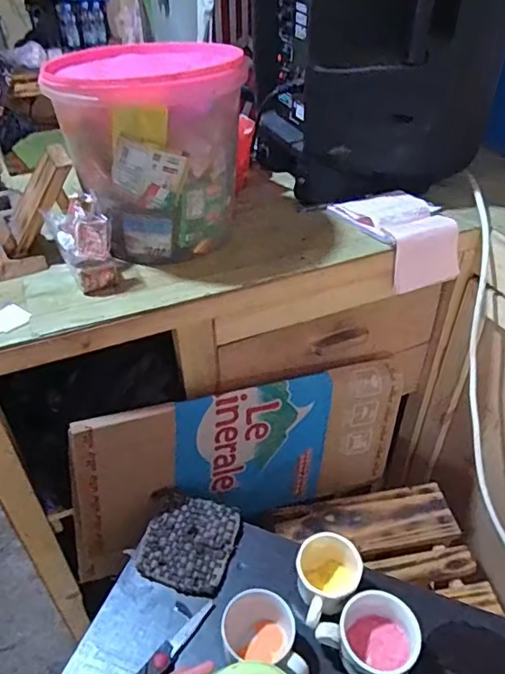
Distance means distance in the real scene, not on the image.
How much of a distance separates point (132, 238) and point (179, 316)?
0.13 metres

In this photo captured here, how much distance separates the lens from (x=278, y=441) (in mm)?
827

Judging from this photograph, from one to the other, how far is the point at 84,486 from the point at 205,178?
1.456ft

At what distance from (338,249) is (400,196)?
0.577 feet

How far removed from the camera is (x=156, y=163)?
25.13 inches

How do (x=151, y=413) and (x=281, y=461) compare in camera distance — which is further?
(x=281, y=461)

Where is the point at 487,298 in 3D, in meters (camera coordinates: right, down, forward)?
(0.377, -0.062, 0.836)

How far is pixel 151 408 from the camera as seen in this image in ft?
2.31

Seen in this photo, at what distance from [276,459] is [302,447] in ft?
0.16

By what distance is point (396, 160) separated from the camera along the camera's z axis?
32.30 inches

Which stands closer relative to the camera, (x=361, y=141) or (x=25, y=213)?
(x=25, y=213)

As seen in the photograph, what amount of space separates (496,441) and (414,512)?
0.640ft

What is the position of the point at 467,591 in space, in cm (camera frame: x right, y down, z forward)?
(32.5, 38.5, 79.0)

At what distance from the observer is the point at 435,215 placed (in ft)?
2.62

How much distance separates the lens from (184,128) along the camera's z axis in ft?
2.06

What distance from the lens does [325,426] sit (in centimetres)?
85.2

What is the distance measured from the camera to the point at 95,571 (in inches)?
35.27

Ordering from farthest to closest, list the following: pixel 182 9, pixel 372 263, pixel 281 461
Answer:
pixel 182 9
pixel 281 461
pixel 372 263

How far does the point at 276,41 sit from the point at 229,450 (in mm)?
660

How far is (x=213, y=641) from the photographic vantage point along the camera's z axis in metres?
0.63

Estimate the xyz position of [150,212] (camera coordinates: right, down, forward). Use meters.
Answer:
(-0.133, -0.162, 0.679)

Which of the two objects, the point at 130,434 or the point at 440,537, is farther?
the point at 440,537

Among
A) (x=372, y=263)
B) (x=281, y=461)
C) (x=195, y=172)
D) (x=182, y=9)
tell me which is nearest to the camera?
(x=195, y=172)
